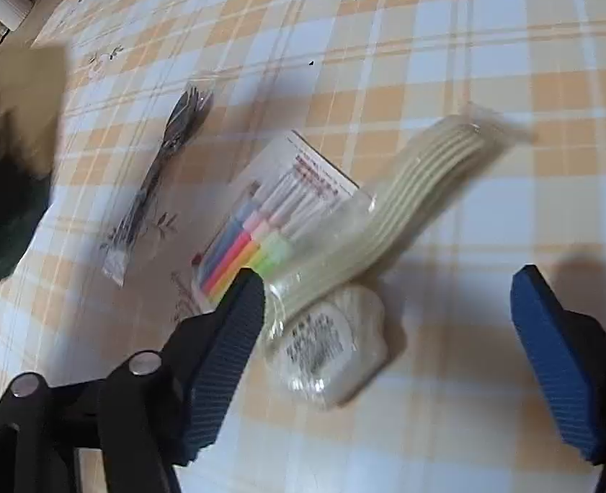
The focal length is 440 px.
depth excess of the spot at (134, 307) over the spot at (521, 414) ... 0.104 m
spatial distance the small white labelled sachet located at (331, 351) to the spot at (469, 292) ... 0.051 m
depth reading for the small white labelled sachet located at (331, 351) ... 0.149 m
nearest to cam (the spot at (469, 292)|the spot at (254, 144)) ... the spot at (469, 292)
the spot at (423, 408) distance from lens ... 0.141 m
